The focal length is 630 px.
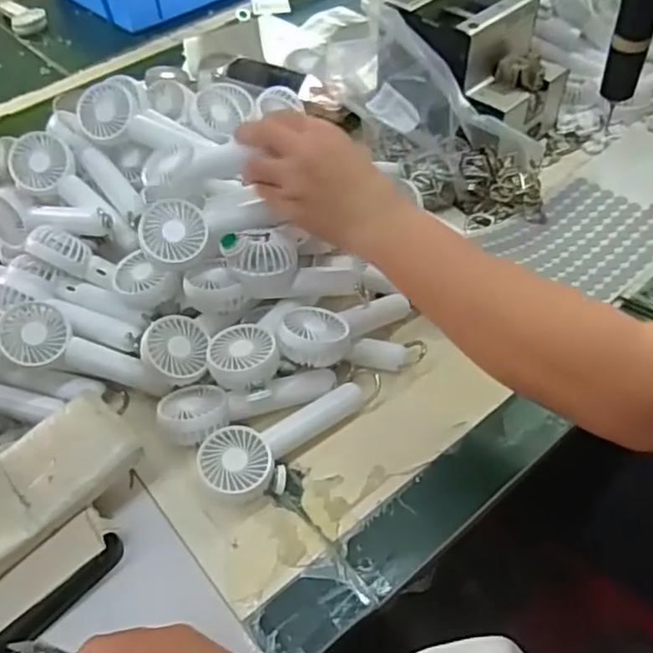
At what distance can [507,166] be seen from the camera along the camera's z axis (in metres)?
0.706

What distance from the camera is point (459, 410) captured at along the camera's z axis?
52.2cm

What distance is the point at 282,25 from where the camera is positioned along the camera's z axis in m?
1.050

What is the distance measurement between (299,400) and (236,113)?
0.317 m

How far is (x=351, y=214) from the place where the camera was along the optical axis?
0.466 meters

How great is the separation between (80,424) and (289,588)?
0.199m

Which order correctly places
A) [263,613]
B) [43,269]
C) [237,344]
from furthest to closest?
1. [43,269]
2. [237,344]
3. [263,613]

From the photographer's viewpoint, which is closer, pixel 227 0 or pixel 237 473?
pixel 237 473

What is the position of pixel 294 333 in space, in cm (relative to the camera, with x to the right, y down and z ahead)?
(-2.6, 0.7, 49.5)

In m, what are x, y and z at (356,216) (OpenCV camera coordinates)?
(0.021, -0.080, 0.465)

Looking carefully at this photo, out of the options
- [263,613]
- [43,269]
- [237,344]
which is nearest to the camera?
[263,613]

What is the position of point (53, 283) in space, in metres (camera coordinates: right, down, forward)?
(-0.250, -0.038, 0.564)

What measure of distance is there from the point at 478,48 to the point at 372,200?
32.0 cm

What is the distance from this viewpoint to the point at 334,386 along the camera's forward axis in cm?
53.0

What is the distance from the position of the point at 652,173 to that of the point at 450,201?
23.0 cm

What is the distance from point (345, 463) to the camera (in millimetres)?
499

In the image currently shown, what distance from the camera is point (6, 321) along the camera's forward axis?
1.682ft

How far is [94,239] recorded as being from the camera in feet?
1.908

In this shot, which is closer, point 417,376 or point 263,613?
point 263,613

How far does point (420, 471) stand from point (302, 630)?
0.148m

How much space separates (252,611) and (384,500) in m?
0.126

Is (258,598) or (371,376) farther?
(371,376)

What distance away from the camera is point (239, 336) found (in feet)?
1.682
